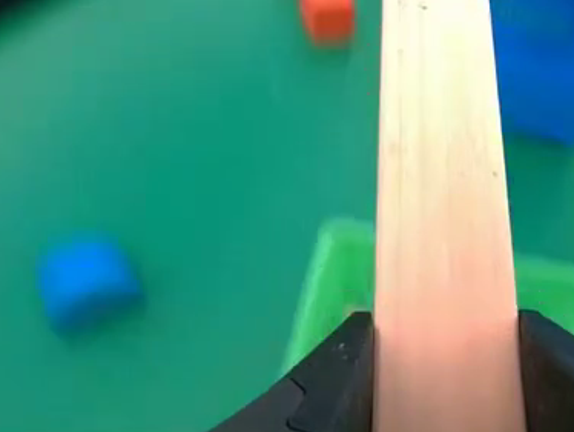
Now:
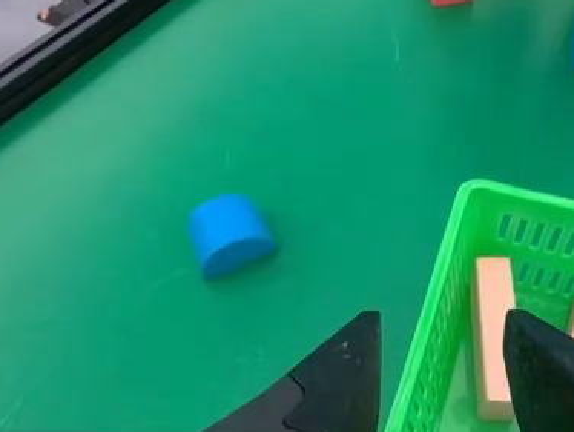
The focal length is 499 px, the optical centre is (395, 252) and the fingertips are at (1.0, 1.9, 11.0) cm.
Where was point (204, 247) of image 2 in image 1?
[55, 294]
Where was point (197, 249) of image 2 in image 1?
[46, 296]
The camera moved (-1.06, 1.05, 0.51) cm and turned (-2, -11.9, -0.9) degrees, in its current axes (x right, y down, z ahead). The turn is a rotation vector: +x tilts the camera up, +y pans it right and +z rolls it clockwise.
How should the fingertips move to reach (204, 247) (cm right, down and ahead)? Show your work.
Match in image 1: (55, 294)
Lens distortion: small
With the camera's turn undone = (55, 294) rotated by (2, 11.9, 0.9) degrees = (190, 269)
Disparity in y = 269 - 247 = 22 px
Pixels from centre = 269 - 252 = 17 px
Depth = (focal length · move down - pixels from centre · move ahead) / disparity = (499 · 1.05 - 17 · 0.51) / 22 = (523.95 - 8.67) / 22 = 515.28 / 22 = 23.4 cm
Right of the camera = (x - centre x) · depth / focal length = (204 - 395) · 23.4 / 499 = -9.0 cm
Down from the camera = (y - centre y) · depth / focal length = (247 - 252) · 23.4 / 499 = -0.2 cm
From the fingertips = (right, down, depth) - fingertips = (-9.0, -0.2, 23.4) - (1.0, 1.9, 11.0) = (-10.0, -2.1, 12.4) cm
Between the fingers? no
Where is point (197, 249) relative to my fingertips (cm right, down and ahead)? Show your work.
Match in image 1: (46, 296)
Lens distortion: small
With the camera's turn undone = (46, 296) rotated by (2, 11.9, 0.9) degrees = (183, 270)
Disparity in y = 270 - 249 = 21 px
Pixels from centre = 270 - 252 = 18 px
Depth = (focal length · move down - pixels from centre · move ahead) / disparity = (499 · 1.05 - 18 · 0.51) / 21 = (523.95 - 9.18) / 21 = 514.77 / 21 = 24.5 cm
Right of the camera = (x - centre x) · depth / focal length = (197 - 395) · 24.5 / 499 = -9.7 cm
Down from the camera = (y - centre y) · depth / focal length = (249 - 252) · 24.5 / 499 = -0.1 cm
From the fingertips = (right, down, depth) - fingertips = (-9.7, -0.1, 24.5) - (1.0, 1.9, 11.0) = (-10.7, -2.0, 13.5) cm
Between the fingers? no
